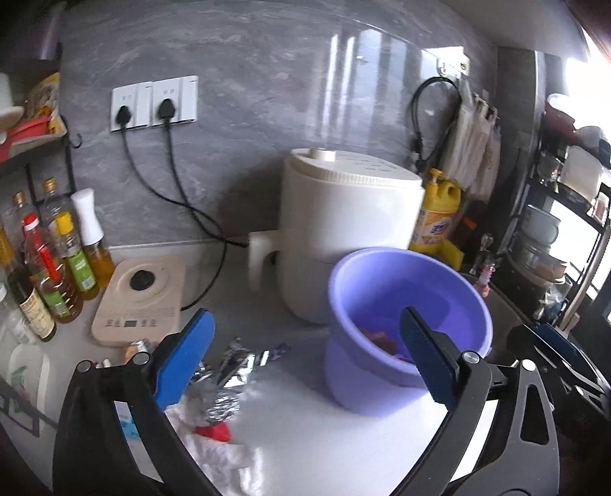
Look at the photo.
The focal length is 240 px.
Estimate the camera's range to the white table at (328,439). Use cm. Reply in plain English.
Looks like 21.5 cm.
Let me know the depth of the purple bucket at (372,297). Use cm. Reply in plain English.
Roughly 32.4 cm.
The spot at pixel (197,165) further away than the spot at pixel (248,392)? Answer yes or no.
yes
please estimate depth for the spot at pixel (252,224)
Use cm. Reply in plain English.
About 49.5 cm.
